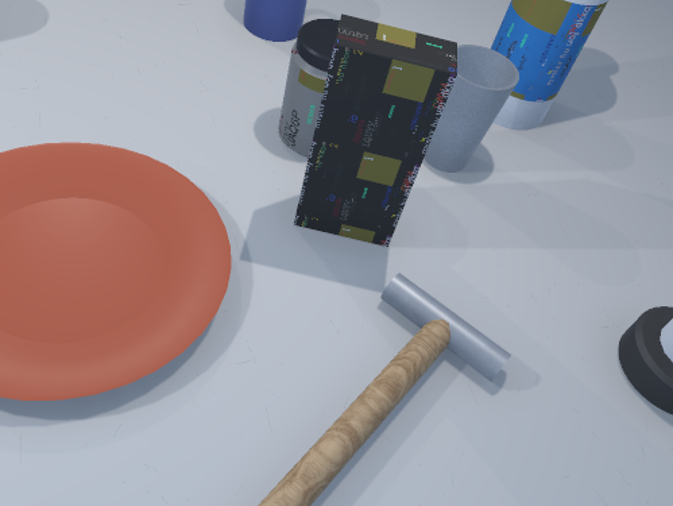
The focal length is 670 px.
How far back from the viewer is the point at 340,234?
0.602 m

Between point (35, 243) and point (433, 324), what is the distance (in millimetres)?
322

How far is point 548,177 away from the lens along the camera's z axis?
72.0cm

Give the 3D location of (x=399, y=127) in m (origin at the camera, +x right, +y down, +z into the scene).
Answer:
(0.048, -0.094, 0.507)

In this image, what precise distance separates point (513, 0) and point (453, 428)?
445mm

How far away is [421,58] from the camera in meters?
0.471

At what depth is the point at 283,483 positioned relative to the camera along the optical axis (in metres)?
0.427

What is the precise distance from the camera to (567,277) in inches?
24.76

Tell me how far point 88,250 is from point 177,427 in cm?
16.9

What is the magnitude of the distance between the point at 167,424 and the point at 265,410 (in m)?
0.068

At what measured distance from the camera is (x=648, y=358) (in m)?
0.541

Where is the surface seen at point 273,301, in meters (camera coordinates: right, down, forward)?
(-0.052, 0.039, 0.544)

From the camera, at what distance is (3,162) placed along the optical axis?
55.8cm

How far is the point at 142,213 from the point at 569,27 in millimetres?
448

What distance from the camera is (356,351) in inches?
20.83

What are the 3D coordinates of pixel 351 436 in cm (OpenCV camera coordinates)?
(1.0, 12.4, 45.5)

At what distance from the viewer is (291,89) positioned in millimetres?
616

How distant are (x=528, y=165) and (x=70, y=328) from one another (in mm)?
489
